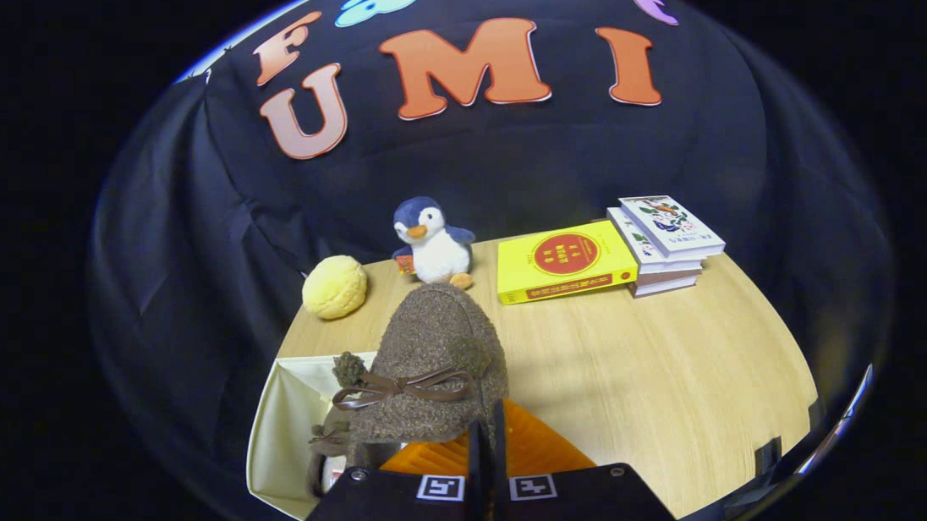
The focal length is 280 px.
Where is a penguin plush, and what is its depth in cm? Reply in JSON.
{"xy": [433, 243], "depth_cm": 52.2}
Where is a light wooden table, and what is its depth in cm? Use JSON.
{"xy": [617, 364], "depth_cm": 38.2}
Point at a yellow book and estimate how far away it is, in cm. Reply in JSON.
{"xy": [565, 264], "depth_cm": 49.9}
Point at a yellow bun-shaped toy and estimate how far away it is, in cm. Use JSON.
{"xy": [335, 287], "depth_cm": 52.1}
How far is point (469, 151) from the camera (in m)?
0.591
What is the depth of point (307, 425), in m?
0.293
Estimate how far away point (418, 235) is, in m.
0.493
